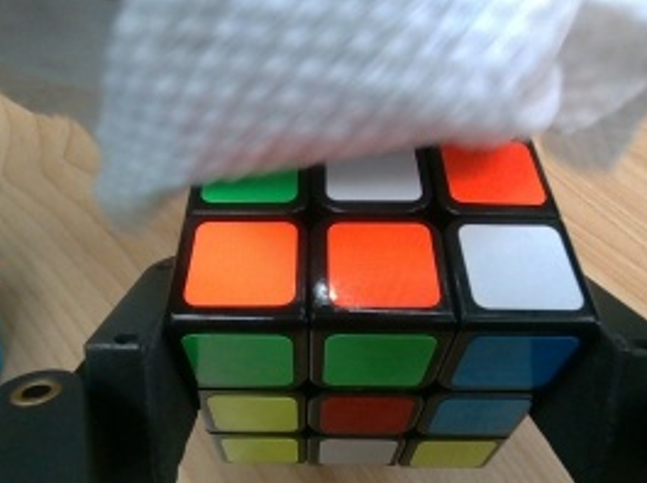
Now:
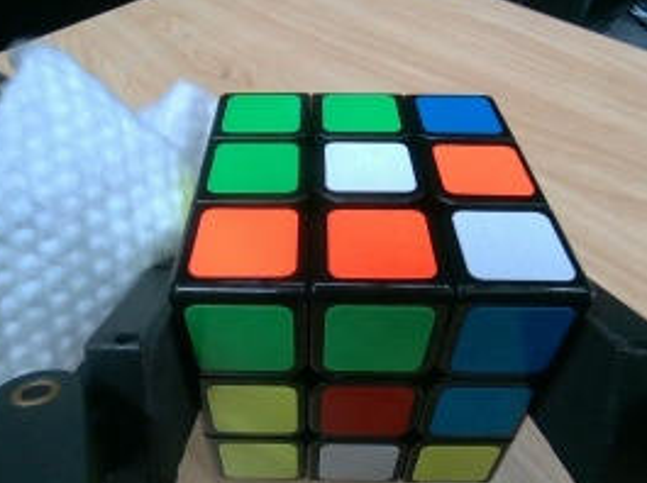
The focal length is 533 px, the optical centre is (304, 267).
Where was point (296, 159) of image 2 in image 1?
moved
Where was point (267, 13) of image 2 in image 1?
out of view
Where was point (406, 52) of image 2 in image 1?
hidden
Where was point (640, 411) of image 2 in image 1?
on the gripper
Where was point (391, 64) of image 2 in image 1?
hidden
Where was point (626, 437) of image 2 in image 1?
on the gripper
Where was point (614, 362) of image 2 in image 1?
on the gripper
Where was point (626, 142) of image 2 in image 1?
out of view
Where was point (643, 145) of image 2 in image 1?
out of view
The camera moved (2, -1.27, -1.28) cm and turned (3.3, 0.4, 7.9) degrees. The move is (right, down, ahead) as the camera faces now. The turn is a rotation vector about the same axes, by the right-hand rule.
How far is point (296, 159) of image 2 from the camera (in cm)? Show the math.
Same point in image 1: it moved, so can't triangulate
Depth ≈ 8.0 cm
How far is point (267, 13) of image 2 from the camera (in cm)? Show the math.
Same point in image 1: out of view, so can't triangulate
Depth ≈ 38.4 cm
